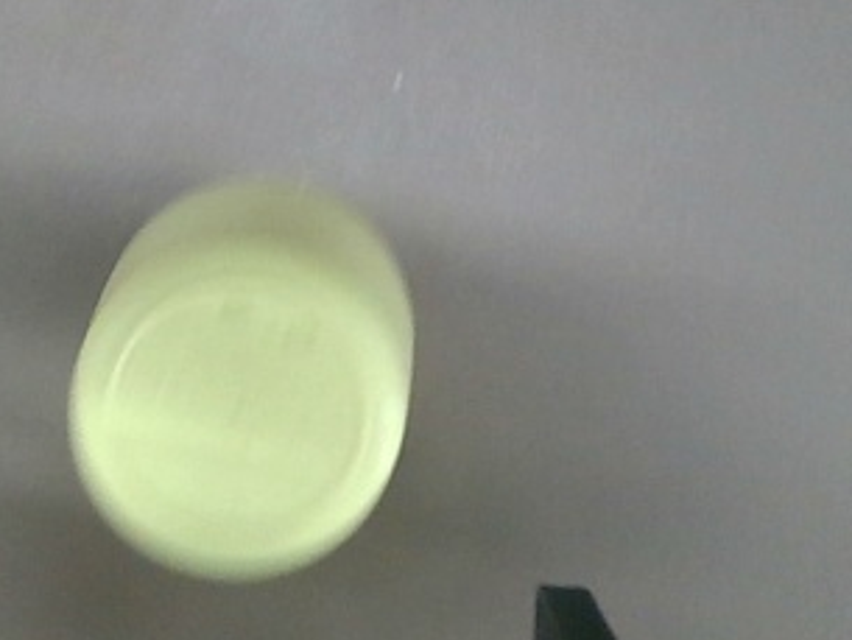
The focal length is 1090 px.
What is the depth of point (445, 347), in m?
0.262
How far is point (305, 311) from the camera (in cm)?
17.4
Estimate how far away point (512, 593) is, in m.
0.265
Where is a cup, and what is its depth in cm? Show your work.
Position in the image: (244, 406)
Opposite edges: (83, 348), (409, 413)
Size in pixels = √((409 - 83)² + (413 - 348)²) = 332 px
Real size ≈ 5.5 cm
Distance = focal length · real size / size in pixels = 1090 · 5.5 / 332 = 18.1 cm
